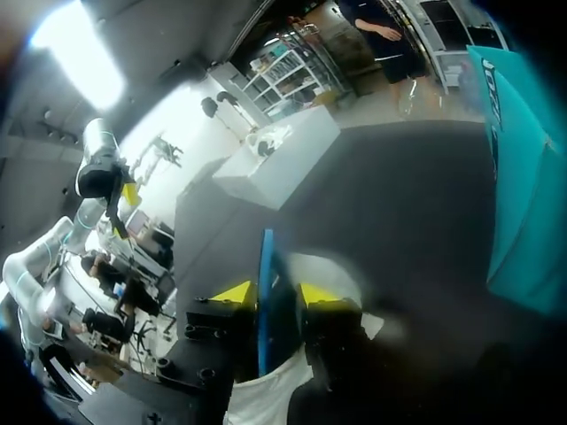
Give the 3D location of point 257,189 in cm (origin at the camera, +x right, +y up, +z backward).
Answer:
(-4.2, 5.1, -38.2)

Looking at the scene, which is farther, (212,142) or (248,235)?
(212,142)

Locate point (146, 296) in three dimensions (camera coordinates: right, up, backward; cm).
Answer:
(-190.8, -118.9, -204.0)

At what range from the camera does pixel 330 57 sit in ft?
7.88

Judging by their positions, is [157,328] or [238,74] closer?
[157,328]

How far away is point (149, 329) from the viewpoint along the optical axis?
2.02m

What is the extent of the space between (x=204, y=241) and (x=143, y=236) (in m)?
3.91

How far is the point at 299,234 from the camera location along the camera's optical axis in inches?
12.40

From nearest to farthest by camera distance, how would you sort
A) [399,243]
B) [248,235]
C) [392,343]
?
[392,343] < [399,243] < [248,235]

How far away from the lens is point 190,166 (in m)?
4.04

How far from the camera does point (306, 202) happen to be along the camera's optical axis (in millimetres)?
360

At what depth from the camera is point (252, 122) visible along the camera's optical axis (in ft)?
14.78

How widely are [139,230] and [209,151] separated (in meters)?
2.54

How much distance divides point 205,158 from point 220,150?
0.43 m

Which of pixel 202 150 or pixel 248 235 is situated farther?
pixel 202 150

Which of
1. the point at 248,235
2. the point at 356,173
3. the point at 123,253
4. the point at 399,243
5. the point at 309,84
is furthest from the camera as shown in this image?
the point at 309,84

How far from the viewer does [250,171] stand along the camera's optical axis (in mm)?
723

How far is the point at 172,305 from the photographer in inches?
61.31

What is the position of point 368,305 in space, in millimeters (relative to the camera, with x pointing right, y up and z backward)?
(96, -96, -166)

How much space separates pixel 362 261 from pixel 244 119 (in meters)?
4.99

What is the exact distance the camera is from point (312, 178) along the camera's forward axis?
0.40 meters

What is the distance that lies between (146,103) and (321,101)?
3.94m

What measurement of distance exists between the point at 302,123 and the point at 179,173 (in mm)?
4321
